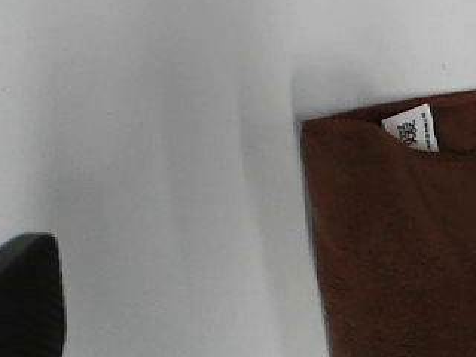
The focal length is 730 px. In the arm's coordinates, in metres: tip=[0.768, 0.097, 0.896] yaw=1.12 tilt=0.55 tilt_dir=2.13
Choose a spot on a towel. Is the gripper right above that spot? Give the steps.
Towel: pixel (473, 272)
Going straight down, the gripper lands at: (159, 208)
Gap right in the picture ~ 0.115 m
Gap up in the picture ~ -0.021 m
Picture right, in the arm's axes = (cos(yaw), sin(yaw)) = (cos(1.12), sin(1.12)) = (0.436, 0.900)
Picture up, in the arm's axes = (-sin(yaw), cos(yaw)) = (-0.900, 0.436)
Move = gap right * picture right + gap up * picture up = 0.115 * (0.436, 0.900) + (-0.021) * (-0.900, 0.436) = (0.069, 0.094) m
New position = tip + move = (0.768, 0.097) + (0.069, 0.094) = (0.837, 0.191) m
Distance to move = sqrt(0.069**2 + 0.094**2) = 0.117 m
Lined up (within 0.02 m)? 0.117 >= 0.02, so no
